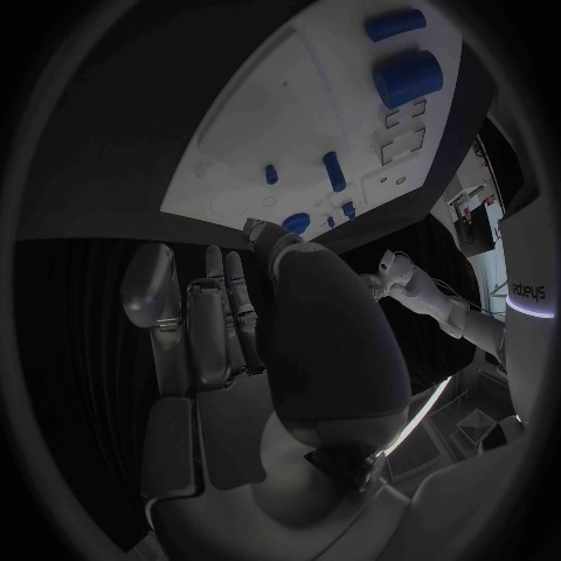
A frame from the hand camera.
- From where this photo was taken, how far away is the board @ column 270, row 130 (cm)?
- 11.2 cm
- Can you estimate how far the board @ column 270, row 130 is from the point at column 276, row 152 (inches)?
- 1.0 in
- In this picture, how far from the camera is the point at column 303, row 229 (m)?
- 0.318 m
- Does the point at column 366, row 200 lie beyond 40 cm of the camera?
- No
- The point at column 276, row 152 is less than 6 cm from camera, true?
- No
